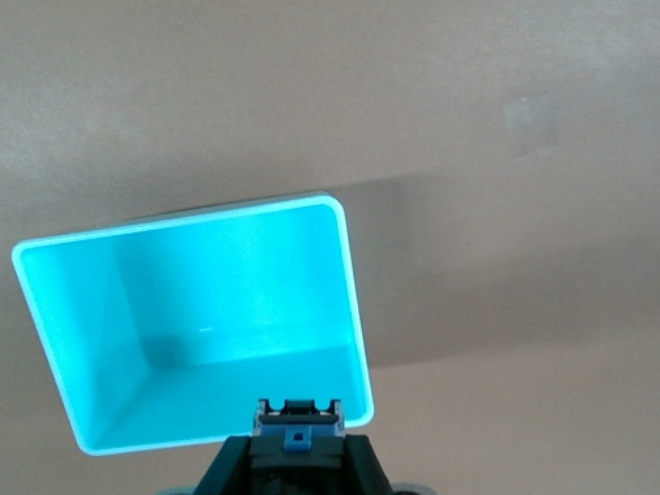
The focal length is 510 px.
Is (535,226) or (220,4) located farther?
(535,226)

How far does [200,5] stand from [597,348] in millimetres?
285

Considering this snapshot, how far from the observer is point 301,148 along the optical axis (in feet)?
0.880

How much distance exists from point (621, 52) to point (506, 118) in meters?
0.062

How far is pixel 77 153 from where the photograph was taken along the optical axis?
27.2 cm

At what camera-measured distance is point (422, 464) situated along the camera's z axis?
31.5cm

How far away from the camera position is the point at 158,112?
26.5 centimetres

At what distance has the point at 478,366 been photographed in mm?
297

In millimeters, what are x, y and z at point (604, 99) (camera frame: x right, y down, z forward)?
(139, -75, 258)

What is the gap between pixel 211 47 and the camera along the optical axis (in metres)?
0.257

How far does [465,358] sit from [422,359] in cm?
2.5

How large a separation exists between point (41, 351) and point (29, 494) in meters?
0.109

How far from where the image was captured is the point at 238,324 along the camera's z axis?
11.55 inches

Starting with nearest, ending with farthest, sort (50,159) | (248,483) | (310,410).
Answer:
(248,483), (310,410), (50,159)

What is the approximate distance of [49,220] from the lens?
28.1 centimetres

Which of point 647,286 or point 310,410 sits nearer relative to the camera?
point 310,410

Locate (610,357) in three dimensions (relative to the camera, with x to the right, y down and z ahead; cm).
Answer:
(16.5, 6.5, 29.3)

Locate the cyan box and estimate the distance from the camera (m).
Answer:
[190, 297], 0.290 m
